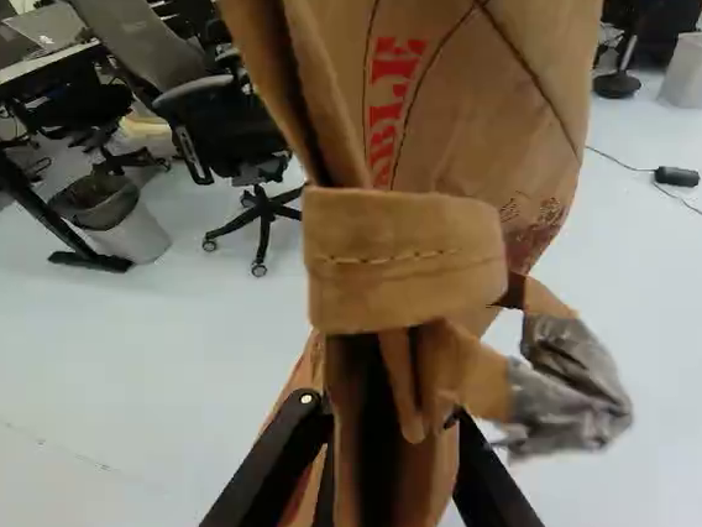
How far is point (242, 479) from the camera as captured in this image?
9.3 cm

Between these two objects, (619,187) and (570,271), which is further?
(619,187)

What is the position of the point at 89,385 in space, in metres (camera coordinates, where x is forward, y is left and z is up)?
(1.200, 1.029, -0.482)

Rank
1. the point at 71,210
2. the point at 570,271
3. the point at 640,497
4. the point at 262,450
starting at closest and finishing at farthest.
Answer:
the point at 262,450 → the point at 640,497 → the point at 570,271 → the point at 71,210

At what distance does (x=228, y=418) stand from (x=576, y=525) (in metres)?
1.034

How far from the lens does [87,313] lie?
1493 mm

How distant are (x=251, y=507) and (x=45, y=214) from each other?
6.050 ft

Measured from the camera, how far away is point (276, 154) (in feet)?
3.789

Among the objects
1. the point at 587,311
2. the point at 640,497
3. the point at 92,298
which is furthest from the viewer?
the point at 92,298

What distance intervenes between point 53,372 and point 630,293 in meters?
2.334

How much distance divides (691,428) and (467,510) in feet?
3.788

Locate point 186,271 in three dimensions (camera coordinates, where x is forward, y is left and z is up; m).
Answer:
(1.575, 0.840, -0.046)

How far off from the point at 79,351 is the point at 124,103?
1.446 meters

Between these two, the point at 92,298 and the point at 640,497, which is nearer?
the point at 640,497

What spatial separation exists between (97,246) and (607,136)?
3068 mm

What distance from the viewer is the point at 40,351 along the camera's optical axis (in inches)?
54.23

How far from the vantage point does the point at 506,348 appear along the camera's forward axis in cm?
98.1

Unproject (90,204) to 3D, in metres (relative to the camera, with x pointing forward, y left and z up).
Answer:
(1.466, 1.211, 0.270)

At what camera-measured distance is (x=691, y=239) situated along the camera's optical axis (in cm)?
112.7

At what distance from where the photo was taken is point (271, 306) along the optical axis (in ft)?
4.282

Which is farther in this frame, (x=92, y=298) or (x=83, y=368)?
(x=92, y=298)

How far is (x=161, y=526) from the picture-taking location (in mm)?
819

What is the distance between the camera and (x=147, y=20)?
0.980 metres
